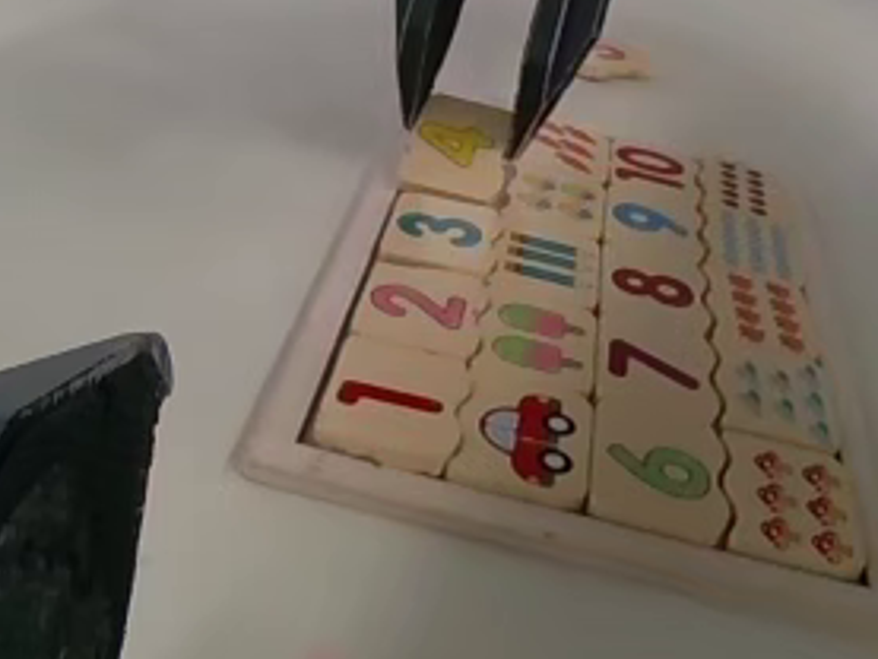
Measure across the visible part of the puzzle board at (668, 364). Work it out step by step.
Physical size: about 12.9 cm
Edge pixels: (322, 273), (861, 416)
Size in the image = sqrt((861 - 322)^2 + (416 - 273)^2) = 558 px
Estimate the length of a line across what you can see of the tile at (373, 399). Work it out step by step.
Physical size: about 2.7 cm
Edge pixels: (326, 387), (458, 423)
Size in the image = sqrt((458 - 326)^2 + (423 - 387)^2) = 137 px
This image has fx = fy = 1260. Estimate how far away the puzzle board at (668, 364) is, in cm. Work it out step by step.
Distance from the camera = focal length * physical size / size in the image = 1260 * 12.9 / 558 = 29.1 cm
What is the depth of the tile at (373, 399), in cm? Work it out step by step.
Distance from the camera = focal length * physical size / size in the image = 1260 * 2.7 / 137 = 24.8 cm
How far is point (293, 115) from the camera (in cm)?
35.4
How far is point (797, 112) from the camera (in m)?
0.465
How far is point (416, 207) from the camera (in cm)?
32.4
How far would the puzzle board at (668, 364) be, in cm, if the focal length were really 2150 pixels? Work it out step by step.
Distance from the camera = focal length * physical size / size in the image = 2150 * 12.9 / 558 = 49.7 cm
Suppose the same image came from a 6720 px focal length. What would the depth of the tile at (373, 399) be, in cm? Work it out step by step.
Distance from the camera = focal length * physical size / size in the image = 6720 * 2.7 / 137 = 132.4 cm
